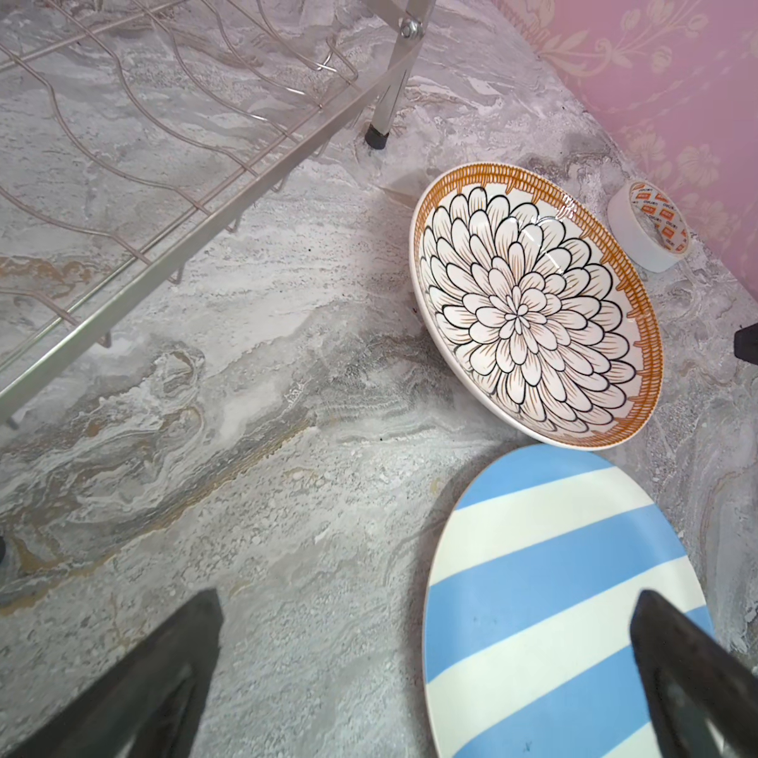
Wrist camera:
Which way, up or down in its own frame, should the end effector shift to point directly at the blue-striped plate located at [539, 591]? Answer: Down.
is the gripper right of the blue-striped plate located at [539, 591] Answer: No.
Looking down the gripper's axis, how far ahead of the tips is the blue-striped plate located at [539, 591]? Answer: About 10.0 centimeters.
